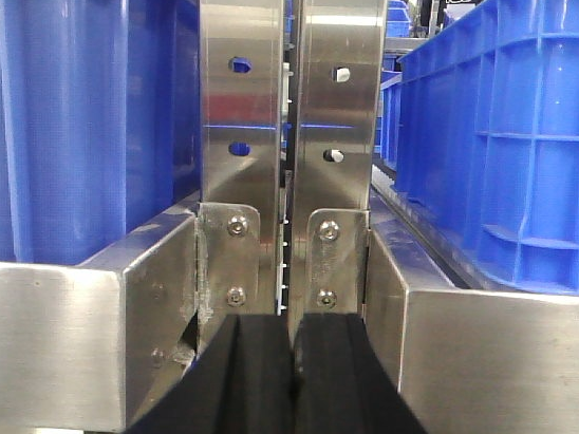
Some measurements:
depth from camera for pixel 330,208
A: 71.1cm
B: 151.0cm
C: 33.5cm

C

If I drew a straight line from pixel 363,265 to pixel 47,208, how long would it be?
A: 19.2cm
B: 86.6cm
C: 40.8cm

A

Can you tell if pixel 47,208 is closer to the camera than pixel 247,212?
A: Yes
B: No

A

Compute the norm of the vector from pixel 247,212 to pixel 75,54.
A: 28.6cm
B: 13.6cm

B

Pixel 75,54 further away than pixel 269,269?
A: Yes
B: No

B

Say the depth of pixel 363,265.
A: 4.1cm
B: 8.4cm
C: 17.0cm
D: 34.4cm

D

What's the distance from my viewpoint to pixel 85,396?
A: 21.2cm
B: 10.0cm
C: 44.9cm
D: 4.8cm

A

